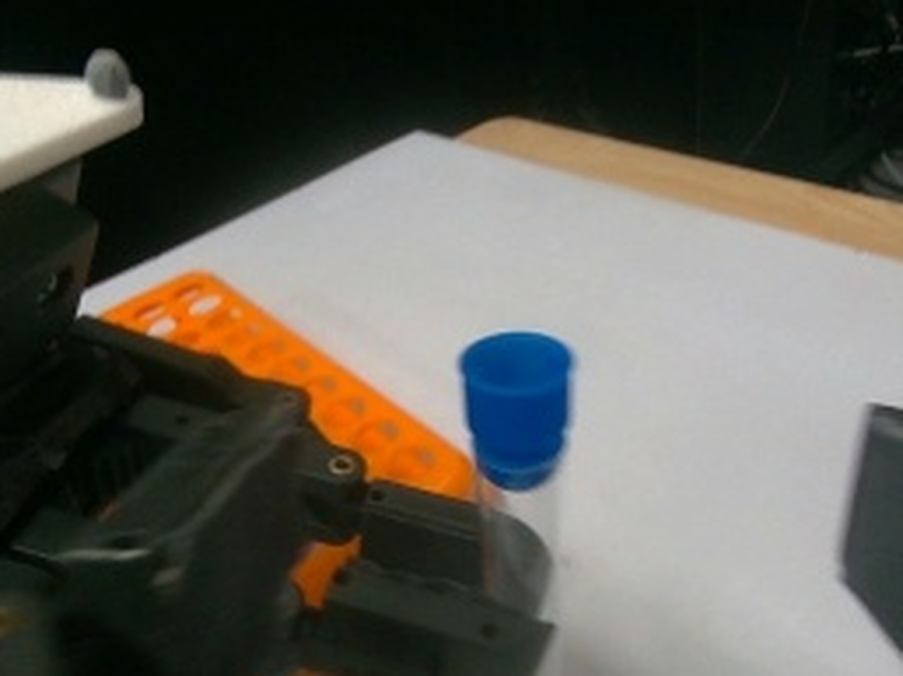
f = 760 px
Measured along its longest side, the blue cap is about 2.3 cm.
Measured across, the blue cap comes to 1.4 cm.
